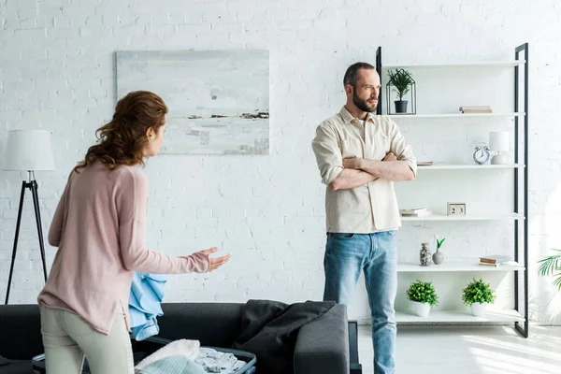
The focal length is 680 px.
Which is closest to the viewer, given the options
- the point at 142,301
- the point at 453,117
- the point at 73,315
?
the point at 73,315

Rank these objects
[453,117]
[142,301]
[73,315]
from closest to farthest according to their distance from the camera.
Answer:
[73,315], [142,301], [453,117]

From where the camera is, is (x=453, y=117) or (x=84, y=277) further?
(x=453, y=117)

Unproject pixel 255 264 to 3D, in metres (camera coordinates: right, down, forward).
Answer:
(-0.19, 0.59, 5.14)

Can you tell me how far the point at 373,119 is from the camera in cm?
348

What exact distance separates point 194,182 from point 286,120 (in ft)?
2.76

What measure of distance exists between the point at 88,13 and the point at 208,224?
184 centimetres

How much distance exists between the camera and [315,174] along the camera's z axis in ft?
16.7

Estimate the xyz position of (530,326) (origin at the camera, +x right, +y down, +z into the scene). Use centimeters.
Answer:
(185, 104, 500)

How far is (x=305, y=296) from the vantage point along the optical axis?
5.14 metres

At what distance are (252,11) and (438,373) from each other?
2.87m

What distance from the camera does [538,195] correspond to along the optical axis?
5020 mm

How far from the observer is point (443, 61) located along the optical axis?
16.4 ft

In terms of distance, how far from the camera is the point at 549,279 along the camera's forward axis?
504 centimetres

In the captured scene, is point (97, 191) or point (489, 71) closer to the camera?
point (97, 191)

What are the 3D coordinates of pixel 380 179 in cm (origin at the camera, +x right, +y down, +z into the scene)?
(50, -4, 342)

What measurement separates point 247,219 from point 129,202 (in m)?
3.18

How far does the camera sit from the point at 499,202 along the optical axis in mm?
5051

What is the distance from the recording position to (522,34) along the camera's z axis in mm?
4965

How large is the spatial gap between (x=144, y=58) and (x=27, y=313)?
254 centimetres

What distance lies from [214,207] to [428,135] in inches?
66.9

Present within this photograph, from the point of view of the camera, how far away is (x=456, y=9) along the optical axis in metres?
4.98

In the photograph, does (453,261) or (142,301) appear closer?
(142,301)
